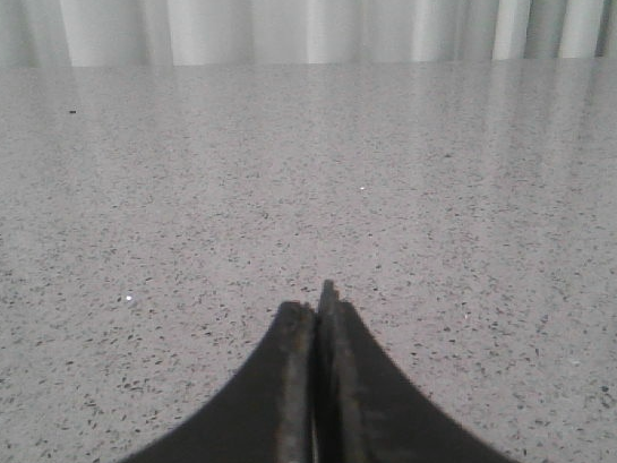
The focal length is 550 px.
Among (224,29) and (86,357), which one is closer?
(86,357)

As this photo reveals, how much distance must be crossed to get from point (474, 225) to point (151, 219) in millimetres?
186

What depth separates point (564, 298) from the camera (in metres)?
0.247

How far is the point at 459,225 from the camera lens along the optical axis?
30.9 centimetres

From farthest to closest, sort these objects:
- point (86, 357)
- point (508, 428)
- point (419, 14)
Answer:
point (419, 14), point (86, 357), point (508, 428)

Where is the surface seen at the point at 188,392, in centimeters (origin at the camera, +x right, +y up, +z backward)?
(-4.3, -5.8, -20.4)

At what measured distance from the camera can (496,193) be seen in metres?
0.346

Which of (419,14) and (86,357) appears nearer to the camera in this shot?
(86,357)

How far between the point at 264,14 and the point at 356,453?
0.696m

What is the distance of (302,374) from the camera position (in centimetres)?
8.9

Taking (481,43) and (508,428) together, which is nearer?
(508,428)

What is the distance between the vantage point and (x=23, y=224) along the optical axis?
0.328 m

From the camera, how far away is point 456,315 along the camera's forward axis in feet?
0.784

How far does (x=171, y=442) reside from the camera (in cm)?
6.8

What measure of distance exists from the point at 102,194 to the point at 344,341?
0.991 feet

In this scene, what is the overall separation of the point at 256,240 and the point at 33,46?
579 mm

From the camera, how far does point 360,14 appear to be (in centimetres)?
69.6

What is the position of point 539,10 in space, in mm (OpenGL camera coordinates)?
(288, 276, -685)

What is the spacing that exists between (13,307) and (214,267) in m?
0.090

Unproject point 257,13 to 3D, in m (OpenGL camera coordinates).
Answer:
(-0.064, 0.275, -0.696)

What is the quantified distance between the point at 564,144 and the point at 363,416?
401 mm

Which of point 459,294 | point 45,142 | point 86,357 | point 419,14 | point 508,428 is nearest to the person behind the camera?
point 508,428

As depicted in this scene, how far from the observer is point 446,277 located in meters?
0.263
